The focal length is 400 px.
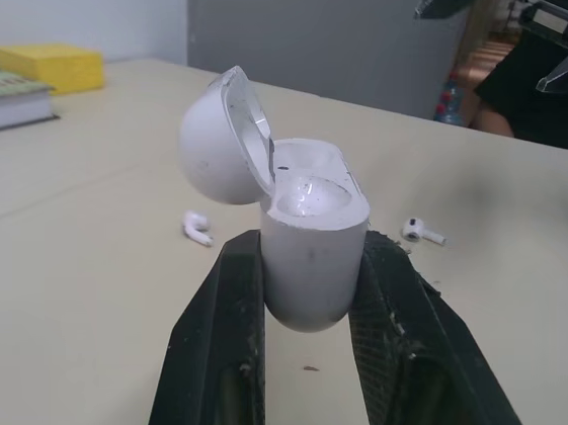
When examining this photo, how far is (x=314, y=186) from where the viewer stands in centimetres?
7.7

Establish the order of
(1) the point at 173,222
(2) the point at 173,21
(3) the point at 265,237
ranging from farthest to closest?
(2) the point at 173,21 → (1) the point at 173,222 → (3) the point at 265,237

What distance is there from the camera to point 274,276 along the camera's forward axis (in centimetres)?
7.8

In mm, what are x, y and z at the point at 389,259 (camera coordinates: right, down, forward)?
(20, 9, 76)

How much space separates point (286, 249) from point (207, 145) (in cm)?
2.3

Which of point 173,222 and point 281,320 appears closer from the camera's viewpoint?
point 281,320

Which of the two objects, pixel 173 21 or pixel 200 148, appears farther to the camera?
pixel 173 21

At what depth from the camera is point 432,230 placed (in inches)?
11.90

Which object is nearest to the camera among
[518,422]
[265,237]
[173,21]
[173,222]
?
[518,422]

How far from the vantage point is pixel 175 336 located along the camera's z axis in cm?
6.3

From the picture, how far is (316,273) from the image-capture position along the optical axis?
2.87 inches

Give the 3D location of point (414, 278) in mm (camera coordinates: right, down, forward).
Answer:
(23, 12, 71)

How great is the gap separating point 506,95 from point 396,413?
0.966 metres

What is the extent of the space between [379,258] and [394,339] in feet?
0.057

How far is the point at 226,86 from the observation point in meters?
0.074

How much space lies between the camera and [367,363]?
0.240 ft

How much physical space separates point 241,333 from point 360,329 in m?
0.026

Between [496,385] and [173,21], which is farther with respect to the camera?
[173,21]

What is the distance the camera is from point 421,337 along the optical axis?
6.2 cm

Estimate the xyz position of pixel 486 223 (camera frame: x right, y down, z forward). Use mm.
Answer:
(162, 9, 323)

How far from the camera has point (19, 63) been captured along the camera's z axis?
20.66 inches

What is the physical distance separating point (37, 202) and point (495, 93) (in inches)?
35.68

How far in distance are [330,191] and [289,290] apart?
0.021 m
